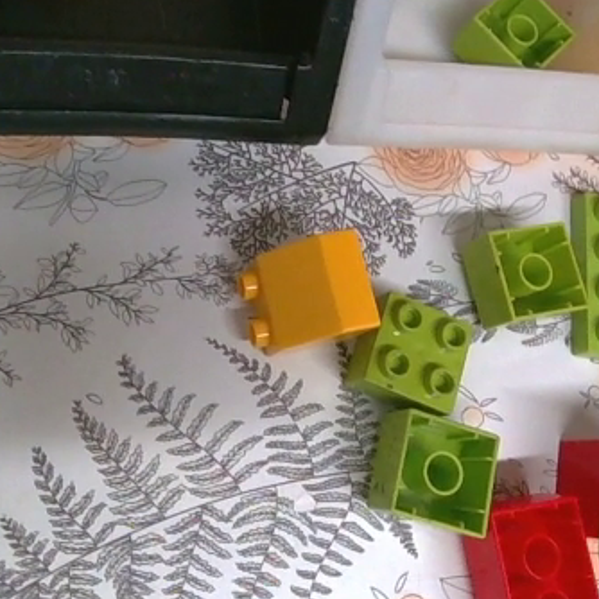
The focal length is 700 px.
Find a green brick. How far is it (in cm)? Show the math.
Position in the image: (436, 465)
Endpoints: (375, 452), (491, 487)
Apparent span = √((491 − 375)² + (487 − 452)²) = 121 px
Actual span ≈ 3.7 cm
Depth = focal length × actual span ÷ apparent span = 700 × 3.7 ÷ 121 = 21.4 cm
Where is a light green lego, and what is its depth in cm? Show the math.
Position in the image: (408, 361)
Endpoints: (397, 398), (427, 306)
Apparent span = √((427 − 397)² + (398 − 306)²) = 97 px
Actual span ≈ 3.2 cm
Depth = focal length × actual span ÷ apparent span = 700 × 3.2 ÷ 97 = 23.1 cm
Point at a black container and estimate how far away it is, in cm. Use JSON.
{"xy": [201, 26], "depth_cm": 25.8}
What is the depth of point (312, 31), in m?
0.209
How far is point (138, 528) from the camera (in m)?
0.211
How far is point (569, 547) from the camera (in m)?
0.217
